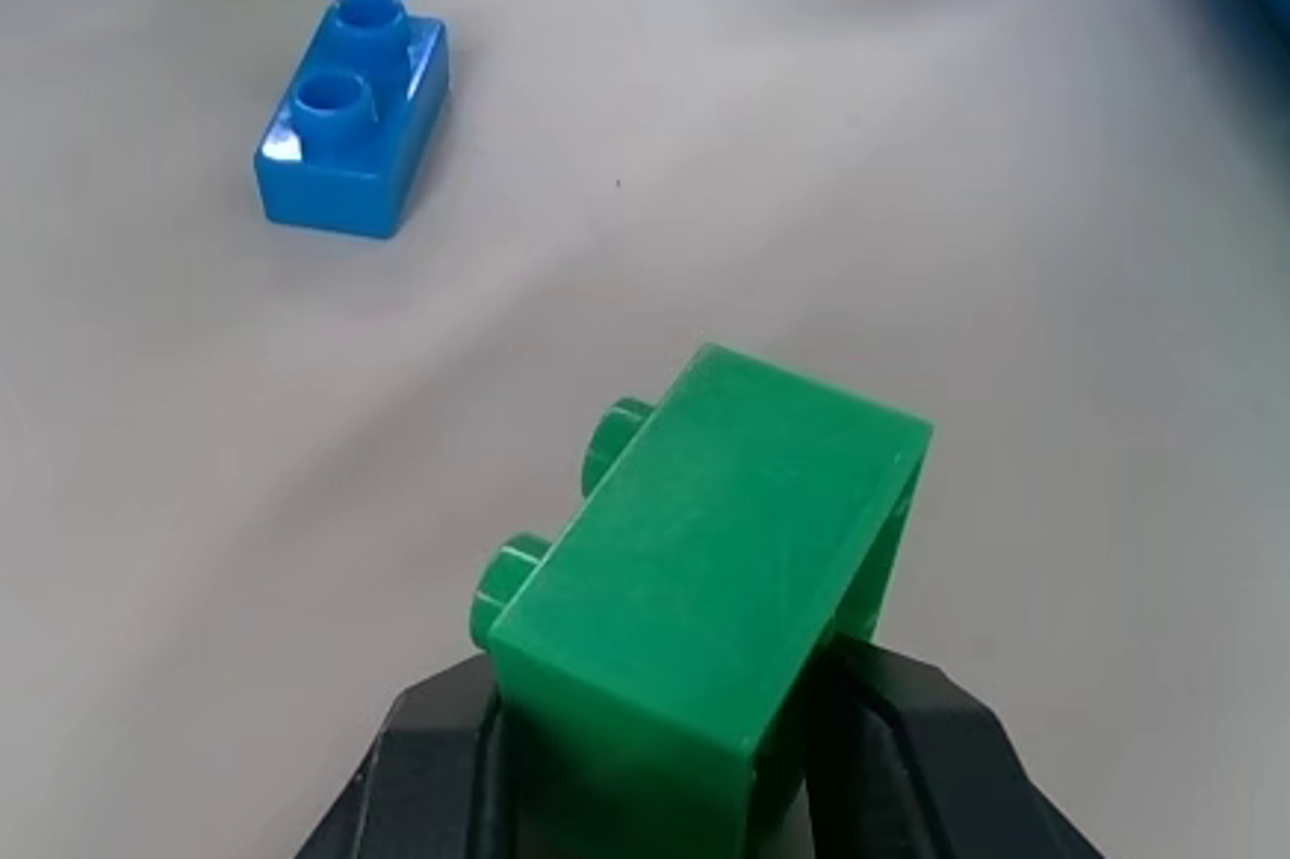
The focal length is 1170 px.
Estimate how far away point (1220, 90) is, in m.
0.166
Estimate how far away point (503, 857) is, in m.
0.074
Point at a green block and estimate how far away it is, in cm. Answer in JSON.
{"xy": [706, 609], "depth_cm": 8.1}
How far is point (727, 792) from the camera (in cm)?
7.9
